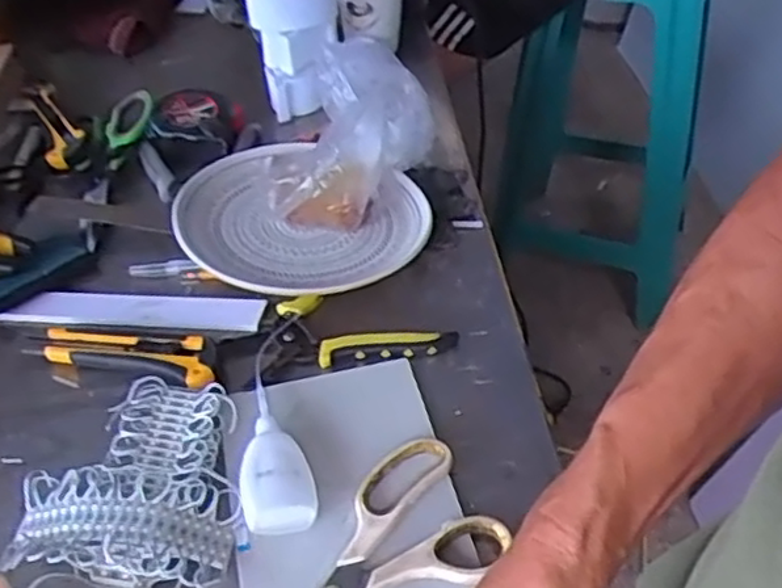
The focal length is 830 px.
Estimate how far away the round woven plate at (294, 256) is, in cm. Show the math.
Opposite edges: (170, 218), (432, 218)
Actual size across the view ≈ 22.0 cm
Size in the image = 432 - 170 = 262 px
Distance from the camera = focal length · actual size / size in the image = 830 · 22.0 / 262 = 69.7 cm
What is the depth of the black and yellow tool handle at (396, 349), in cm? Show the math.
Opposite edges: (317, 355), (459, 335)
Actual size across the view ≈ 10.6 cm
Size in the image = √((459 - 317)² + (355 - 335)²) = 143 px
Distance from the camera = focal length · actual size / size in the image = 830 · 10.6 / 143 = 61.5 cm
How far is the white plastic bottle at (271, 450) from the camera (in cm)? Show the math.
Opposite edges: (271, 334), (294, 533)
Actual size across the view ≈ 13.6 cm
Size in the image = √((294 - 271)² + (533 - 334)²) = 200 px
Distance from the camera = focal length · actual size / size in the image = 830 · 13.6 / 200 = 56.4 cm
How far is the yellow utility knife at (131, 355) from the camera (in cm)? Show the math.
Opposite edges: (24, 352), (205, 362)
Actual size across the view ≈ 13.4 cm
Size in the image = √((205 - 24)² + (362 - 352)²) = 181 px
Distance from the camera = focal length · actual size / size in the image = 830 · 13.4 / 181 = 61.4 cm
